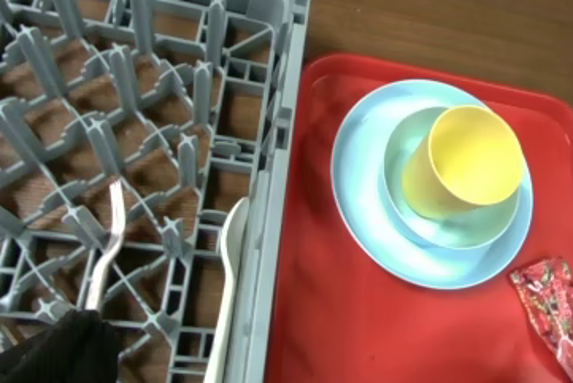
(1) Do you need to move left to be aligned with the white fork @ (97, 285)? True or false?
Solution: True
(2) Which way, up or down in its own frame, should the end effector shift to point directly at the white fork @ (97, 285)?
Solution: Down
